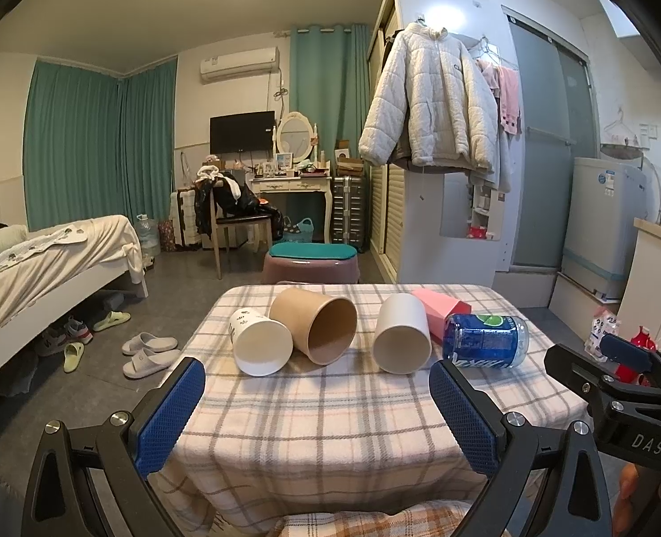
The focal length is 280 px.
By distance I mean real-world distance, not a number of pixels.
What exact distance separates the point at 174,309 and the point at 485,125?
1911 millimetres

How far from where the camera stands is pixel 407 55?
3.077ft

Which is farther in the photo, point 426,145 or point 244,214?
point 244,214

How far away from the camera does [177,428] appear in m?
0.07

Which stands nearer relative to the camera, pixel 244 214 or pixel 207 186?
pixel 207 186

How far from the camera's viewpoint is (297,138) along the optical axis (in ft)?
8.42

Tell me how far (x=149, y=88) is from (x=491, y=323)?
4076 mm

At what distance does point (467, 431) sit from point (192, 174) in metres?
3.35

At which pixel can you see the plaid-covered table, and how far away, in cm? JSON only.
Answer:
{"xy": [327, 423], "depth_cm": 24.0}

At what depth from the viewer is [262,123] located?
2543 millimetres

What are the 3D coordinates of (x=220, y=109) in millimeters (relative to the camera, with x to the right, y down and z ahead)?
(-1191, -1799, 2512)

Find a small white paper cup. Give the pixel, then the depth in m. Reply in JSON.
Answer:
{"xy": [260, 343], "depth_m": 0.298}

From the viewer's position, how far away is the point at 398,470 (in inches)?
7.87

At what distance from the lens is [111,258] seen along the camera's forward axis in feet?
3.97

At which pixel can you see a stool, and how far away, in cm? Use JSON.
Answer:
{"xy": [311, 263], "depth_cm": 87.7}

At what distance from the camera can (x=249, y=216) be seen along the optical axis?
186.0cm

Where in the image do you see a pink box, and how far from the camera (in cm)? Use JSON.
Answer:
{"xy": [440, 310], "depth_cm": 35.9}

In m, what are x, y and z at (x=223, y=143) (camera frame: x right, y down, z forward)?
(-1.143, -1.372, 2.607)

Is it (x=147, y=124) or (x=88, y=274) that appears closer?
(x=88, y=274)

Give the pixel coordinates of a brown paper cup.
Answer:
(316, 330)

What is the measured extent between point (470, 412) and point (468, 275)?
154.4 centimetres

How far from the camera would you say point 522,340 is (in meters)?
0.27

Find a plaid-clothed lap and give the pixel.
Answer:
(371,530)
